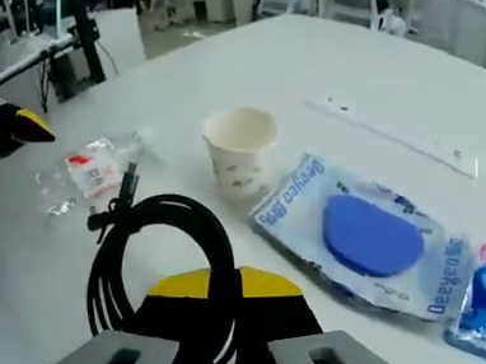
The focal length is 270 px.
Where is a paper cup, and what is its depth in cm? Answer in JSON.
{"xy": [238, 135], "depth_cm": 27.0}
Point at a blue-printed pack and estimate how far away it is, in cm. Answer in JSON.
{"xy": [428, 292], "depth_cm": 14.6}
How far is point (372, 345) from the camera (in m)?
0.140
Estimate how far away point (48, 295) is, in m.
0.200
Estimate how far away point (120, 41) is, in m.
1.851
